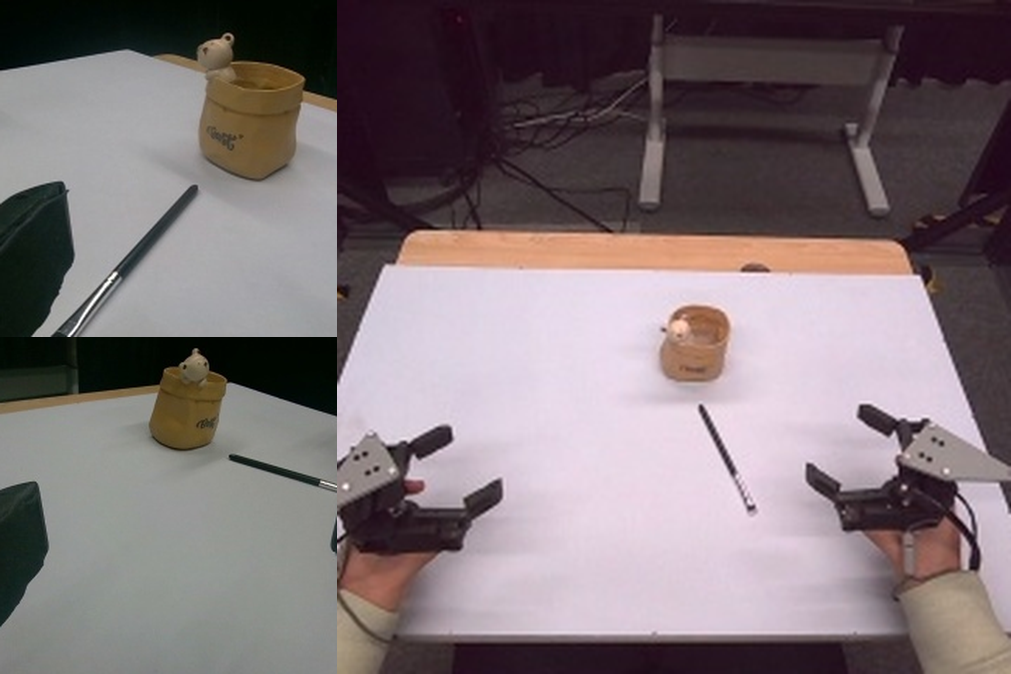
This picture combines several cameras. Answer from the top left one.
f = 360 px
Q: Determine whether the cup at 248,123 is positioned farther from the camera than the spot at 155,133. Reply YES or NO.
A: NO
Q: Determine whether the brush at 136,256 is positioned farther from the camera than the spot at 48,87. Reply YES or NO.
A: NO
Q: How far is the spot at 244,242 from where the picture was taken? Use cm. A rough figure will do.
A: around 23 centimetres
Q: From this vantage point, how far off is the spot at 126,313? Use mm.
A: around 186 millimetres
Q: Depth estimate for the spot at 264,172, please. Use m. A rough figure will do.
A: around 0.28 metres
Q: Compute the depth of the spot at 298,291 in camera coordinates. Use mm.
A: around 189 millimetres
